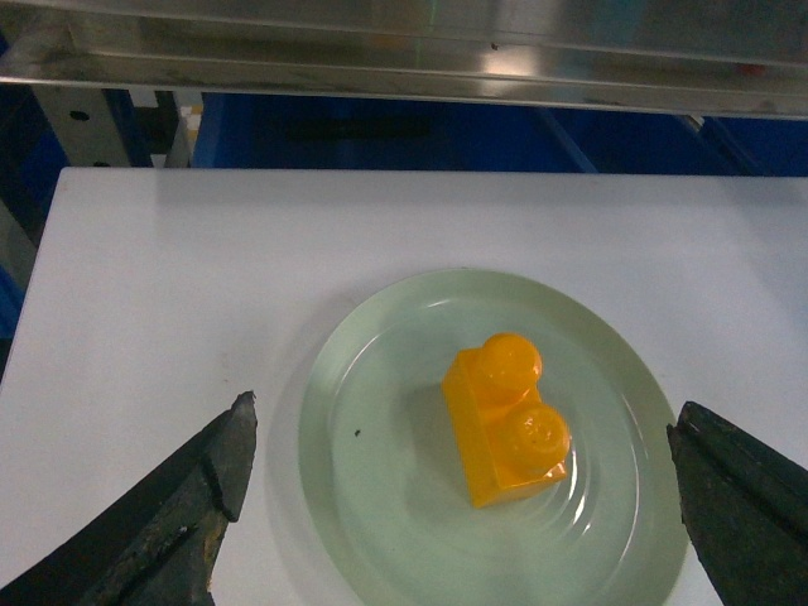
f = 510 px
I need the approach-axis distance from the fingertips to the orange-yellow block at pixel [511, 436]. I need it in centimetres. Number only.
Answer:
7.0
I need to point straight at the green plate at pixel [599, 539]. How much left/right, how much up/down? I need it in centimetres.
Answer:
7.3 right and 13.4 down
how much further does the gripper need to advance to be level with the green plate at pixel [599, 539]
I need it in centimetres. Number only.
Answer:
6.9
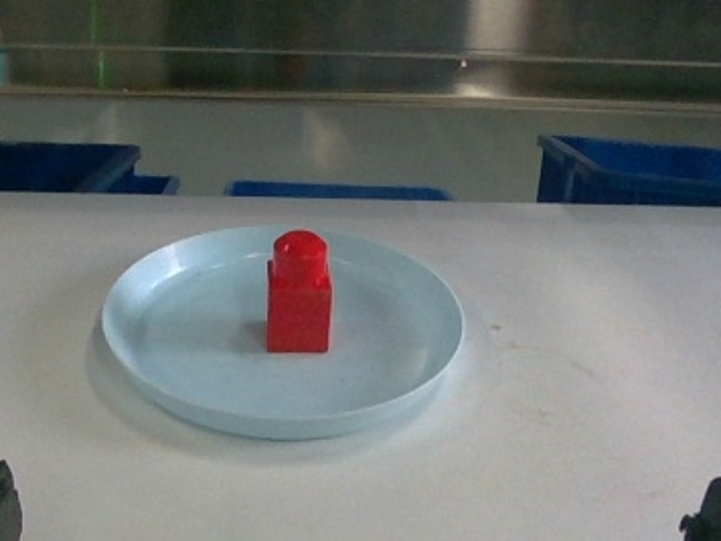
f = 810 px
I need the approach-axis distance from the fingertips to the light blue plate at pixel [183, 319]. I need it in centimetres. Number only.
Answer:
29.0
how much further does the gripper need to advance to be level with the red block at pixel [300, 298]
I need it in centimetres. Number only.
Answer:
26.1
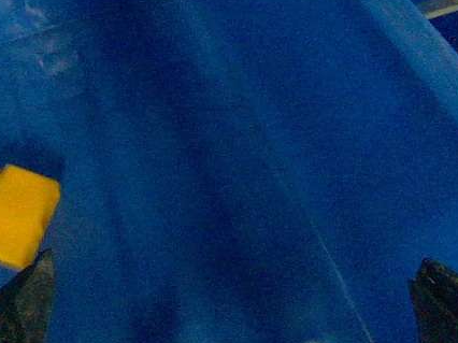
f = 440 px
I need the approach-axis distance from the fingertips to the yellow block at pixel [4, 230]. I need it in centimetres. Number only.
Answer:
13.9
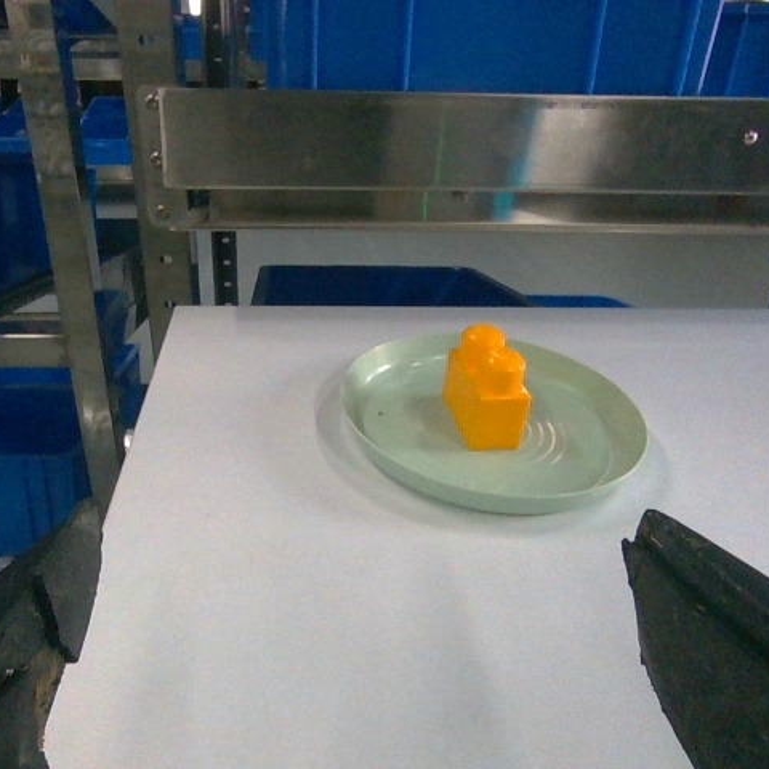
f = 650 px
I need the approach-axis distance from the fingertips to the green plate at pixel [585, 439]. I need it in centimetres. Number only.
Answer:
24.7
